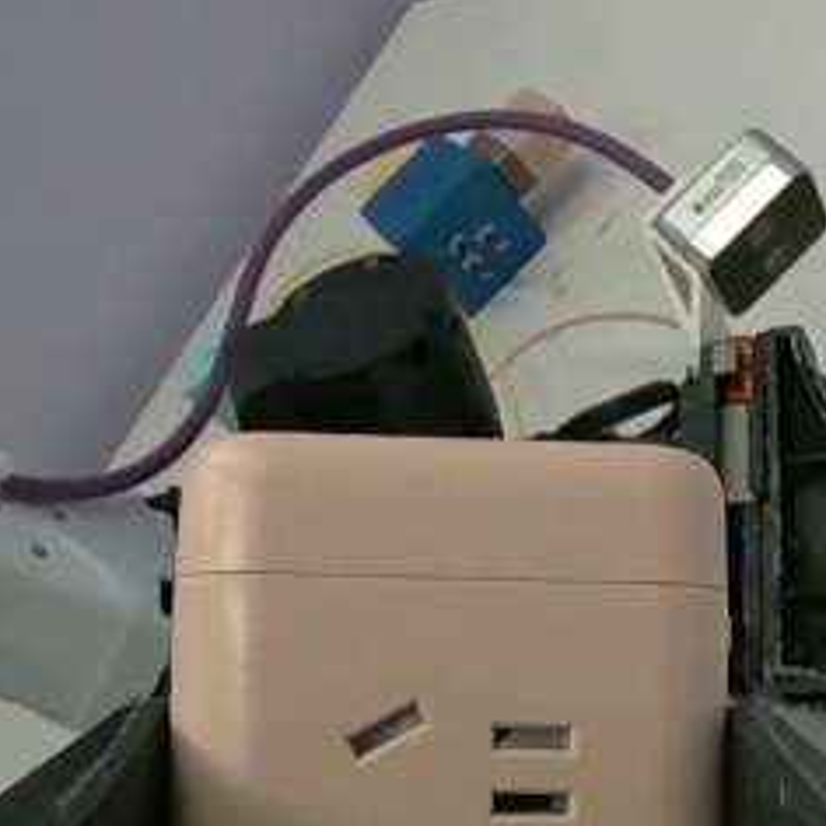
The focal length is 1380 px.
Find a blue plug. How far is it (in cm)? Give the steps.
Location: (446, 204)
Edge pixels: (404, 167), (512, 276)
Span in pixels = √((512 - 404)² + (276 - 167)²) = 153 px
True span ≈ 7.6 cm
Distance from the camera = focal length × true span / span in pixels = 1380 × 7.6 / 153 = 68.5 cm
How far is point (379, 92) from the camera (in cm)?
89.7
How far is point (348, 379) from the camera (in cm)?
35.4
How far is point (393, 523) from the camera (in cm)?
13.4
